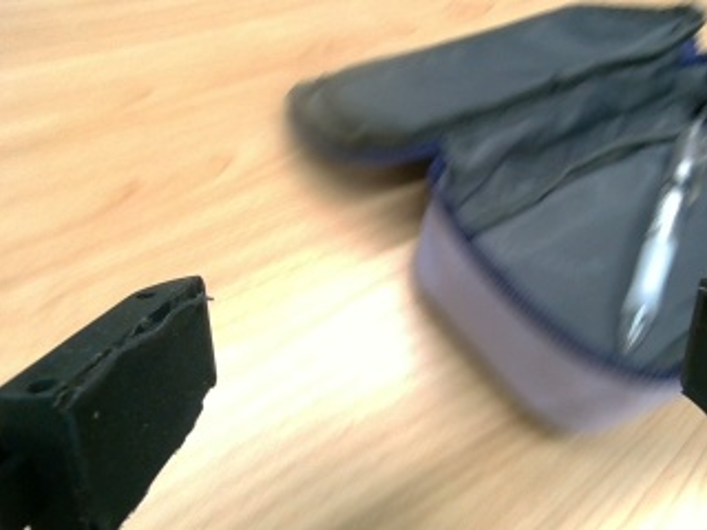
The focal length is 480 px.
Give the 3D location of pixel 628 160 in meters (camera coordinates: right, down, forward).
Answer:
(0.135, -0.052, 0.222)

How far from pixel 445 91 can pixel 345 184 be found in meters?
0.062

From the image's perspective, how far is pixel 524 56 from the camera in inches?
9.42

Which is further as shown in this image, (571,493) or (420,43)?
(420,43)

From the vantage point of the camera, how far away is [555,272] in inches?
7.33

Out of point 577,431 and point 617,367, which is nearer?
point 617,367

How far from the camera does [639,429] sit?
6.24 inches

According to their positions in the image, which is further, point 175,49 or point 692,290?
point 175,49

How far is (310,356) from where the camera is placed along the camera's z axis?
0.173 m

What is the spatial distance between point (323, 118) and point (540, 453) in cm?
15.8

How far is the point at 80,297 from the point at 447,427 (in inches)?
5.55

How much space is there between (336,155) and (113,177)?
101 mm

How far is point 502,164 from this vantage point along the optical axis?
0.207 meters

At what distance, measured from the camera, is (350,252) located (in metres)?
0.200

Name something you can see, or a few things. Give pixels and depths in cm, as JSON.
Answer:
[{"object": "pen", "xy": [663, 226], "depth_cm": 19.2}]

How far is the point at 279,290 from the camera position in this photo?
7.44 inches

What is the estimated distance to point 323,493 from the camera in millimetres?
148

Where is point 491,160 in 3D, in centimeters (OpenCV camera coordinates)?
(5.9, -4.5, 20.0)
